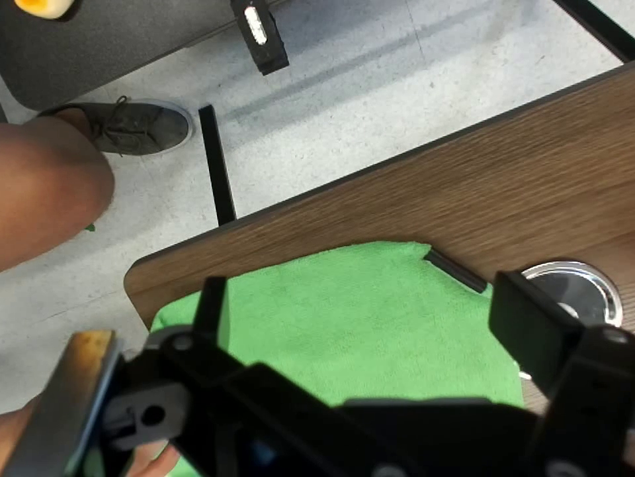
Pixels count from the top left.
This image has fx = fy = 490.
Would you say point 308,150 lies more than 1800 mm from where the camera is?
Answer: No
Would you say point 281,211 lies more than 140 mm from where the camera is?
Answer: Yes
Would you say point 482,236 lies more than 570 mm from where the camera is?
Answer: No
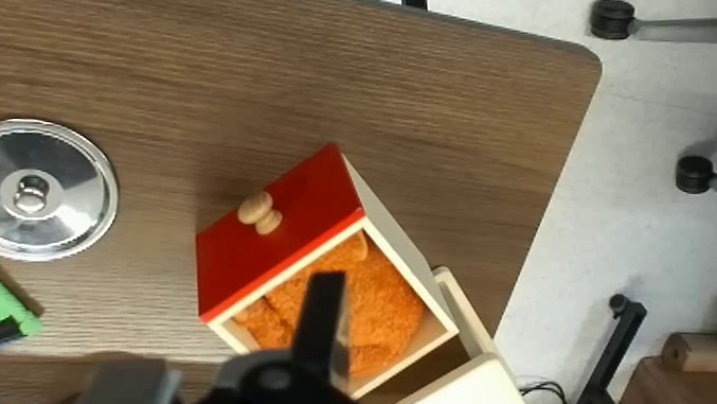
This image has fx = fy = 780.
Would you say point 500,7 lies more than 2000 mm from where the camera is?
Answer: No
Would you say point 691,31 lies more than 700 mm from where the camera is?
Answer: Yes
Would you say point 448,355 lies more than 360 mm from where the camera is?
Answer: Yes
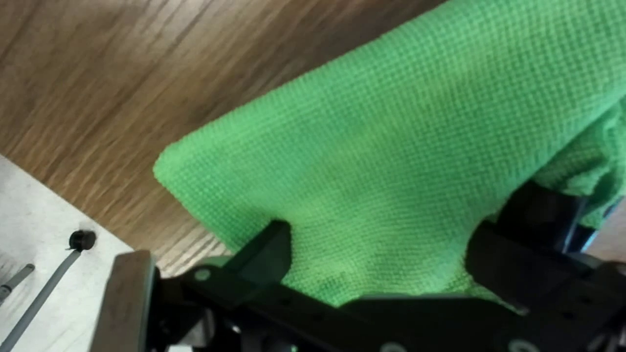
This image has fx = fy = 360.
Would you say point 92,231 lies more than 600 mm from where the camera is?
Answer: Yes
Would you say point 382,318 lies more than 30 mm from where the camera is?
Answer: Yes
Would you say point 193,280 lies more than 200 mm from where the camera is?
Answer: No
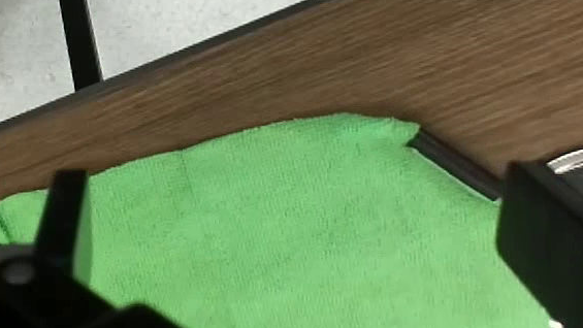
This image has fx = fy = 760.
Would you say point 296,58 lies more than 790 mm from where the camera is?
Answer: No
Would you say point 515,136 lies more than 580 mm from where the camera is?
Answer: No
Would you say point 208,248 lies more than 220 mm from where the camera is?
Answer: Yes
